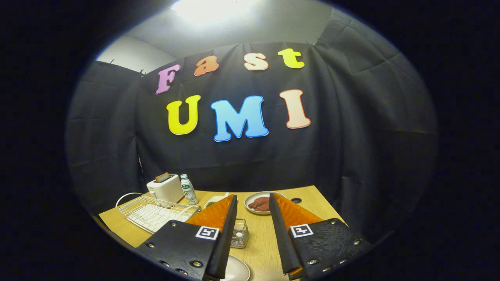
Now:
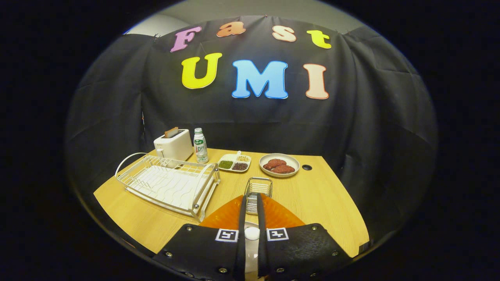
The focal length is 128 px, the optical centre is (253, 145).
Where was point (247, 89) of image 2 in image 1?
[227, 131]
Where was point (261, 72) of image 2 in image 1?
[238, 112]
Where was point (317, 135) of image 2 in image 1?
[307, 165]
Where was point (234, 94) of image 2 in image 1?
[216, 138]
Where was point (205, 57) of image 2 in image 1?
[186, 100]
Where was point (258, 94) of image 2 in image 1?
[238, 135]
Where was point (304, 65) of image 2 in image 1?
[280, 94]
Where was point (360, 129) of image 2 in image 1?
[352, 147]
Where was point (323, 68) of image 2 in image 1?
[300, 92]
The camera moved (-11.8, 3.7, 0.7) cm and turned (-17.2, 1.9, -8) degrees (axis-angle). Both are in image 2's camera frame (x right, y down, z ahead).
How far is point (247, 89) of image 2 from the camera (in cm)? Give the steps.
In image 1: (227, 131)
Lens distortion: too large to triangulate
Estimated depth ≈ 71.0 cm
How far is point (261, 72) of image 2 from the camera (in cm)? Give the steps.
In image 1: (238, 112)
Lens distortion: too large to triangulate
Estimated depth ≈ 66.7 cm
